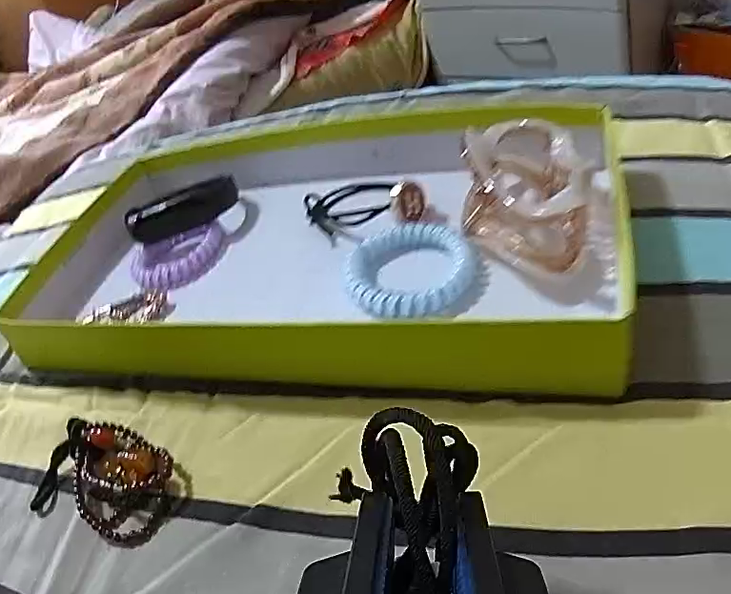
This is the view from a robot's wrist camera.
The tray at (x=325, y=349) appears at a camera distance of 18.5 centimetres.
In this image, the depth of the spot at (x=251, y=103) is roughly 86.0 centimetres.
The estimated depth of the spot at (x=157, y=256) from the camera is 30.0 centimetres.
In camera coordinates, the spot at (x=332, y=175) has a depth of 31.8 centimetres.
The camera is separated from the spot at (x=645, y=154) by 27.2 centimetres.
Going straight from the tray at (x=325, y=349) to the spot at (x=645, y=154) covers 20.0 centimetres.
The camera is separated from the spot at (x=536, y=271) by 20.3 centimetres.
